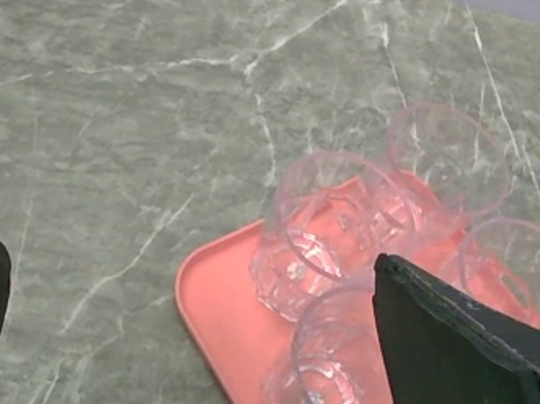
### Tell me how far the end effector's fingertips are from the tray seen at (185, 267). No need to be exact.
27 centimeters

